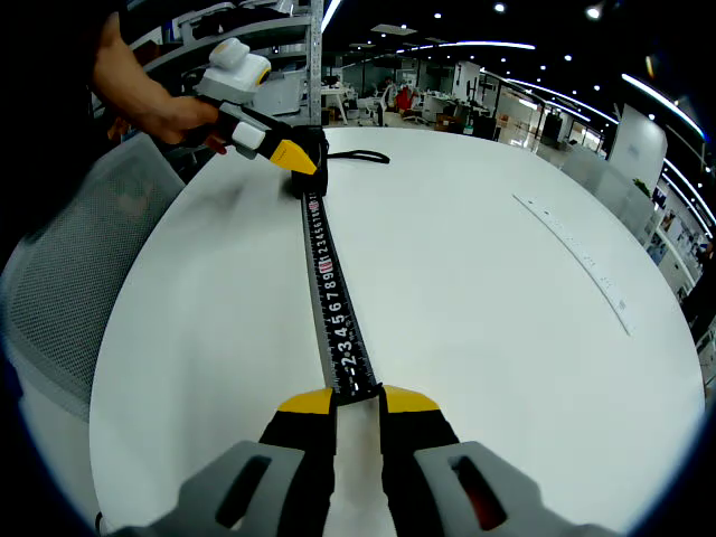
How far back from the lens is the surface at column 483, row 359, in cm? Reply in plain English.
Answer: The camera is separated from the surface at column 483, row 359 by 14.1 cm.
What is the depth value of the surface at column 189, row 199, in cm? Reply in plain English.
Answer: From the viewpoint of this photo, the surface at column 189, row 199 is 28.9 cm away.
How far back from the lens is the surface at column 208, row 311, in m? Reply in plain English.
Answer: The camera sees the surface at column 208, row 311 at a depth of 0.158 m.
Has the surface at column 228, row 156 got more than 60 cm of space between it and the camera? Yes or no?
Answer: no
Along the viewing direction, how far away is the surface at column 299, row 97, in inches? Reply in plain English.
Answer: Along the camera's viewing axis, the surface at column 299, row 97 is 37.4 in out.
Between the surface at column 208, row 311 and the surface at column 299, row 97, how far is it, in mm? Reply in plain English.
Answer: Going straight from the surface at column 299, row 97 to the surface at column 208, row 311 covers 1265 mm.
